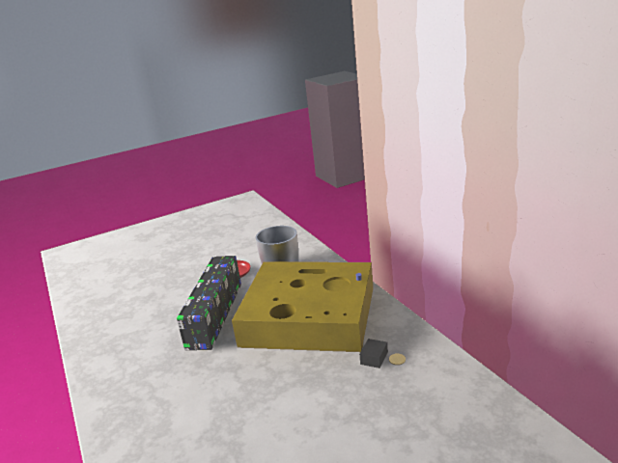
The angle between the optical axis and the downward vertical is 64 deg.
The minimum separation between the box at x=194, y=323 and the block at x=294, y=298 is 41 millimetres.
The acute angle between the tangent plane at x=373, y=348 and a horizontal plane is 0 deg.
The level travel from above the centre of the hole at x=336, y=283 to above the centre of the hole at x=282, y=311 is 113 millimetres.
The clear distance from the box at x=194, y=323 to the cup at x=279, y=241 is 48 millimetres.
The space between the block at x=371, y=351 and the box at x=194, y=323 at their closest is 247 millimetres.
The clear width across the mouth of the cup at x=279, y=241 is 75 millimetres.
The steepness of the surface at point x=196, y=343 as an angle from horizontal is 90 deg.
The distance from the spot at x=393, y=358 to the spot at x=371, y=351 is 37 millimetres.
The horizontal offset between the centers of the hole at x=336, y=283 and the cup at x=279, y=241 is 197 millimetres.
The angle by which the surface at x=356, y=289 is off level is 0 deg.
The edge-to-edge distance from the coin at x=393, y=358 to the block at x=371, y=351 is 6 millimetres.
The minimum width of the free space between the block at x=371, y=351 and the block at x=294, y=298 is 8 millimetres.
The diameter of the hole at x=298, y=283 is 29 millimetres.
